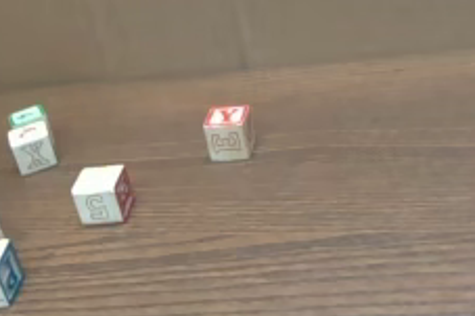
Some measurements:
The real-world width of the stray cube at pixel column 103, row 189 is close to 0.04 m.
Seen from the camera, the green-faced cube at pixel column 28, row 116 lies at a depth of 0.58 m.
Seen from the camera, the stray cube at pixel column 103, row 189 lies at a depth of 0.45 m.
